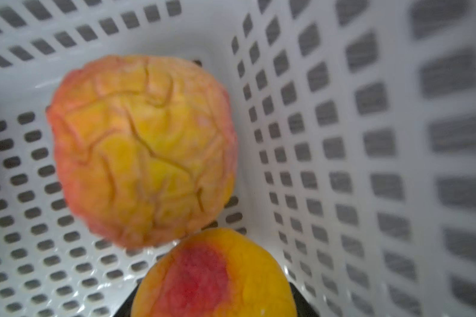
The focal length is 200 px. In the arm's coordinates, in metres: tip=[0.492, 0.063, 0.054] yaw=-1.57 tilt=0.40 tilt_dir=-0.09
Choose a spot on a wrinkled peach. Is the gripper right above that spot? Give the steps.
Wrinkled peach: pixel (144, 149)
Spot straight below the gripper: (221, 261)
Offset right in the picture ≈ -0.025 m
Offset up in the picture ≈ 0.061 m
Picture right, in the arm's axes = (cos(yaw), sin(yaw)) = (cos(-1.57), sin(-1.57)) = (0.001, -1.000)
Picture up, in the arm's axes = (-sin(yaw), cos(yaw)) = (1.000, 0.001)
Move = offset right · picture right + offset up · picture up = -0.025 · (0.001, -1.000) + 0.061 · (1.000, 0.001) = (0.061, 0.025) m
Target = tip + move = (0.492, 0.063) + (0.061, 0.025) = (0.553, 0.088) m
Length of the move = √(0.061² + 0.025²) = 0.066 m
Lined up (within 0.02 m)? 0.066 ≥ 0.02, so no
